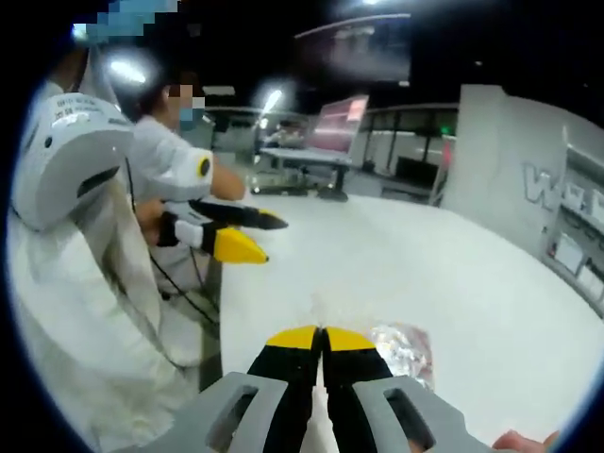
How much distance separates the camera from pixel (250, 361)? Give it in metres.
0.12 m.

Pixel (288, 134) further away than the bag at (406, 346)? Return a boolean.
True

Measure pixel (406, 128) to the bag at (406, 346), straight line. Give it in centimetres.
431 cm.

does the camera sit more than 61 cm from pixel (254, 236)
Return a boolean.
False

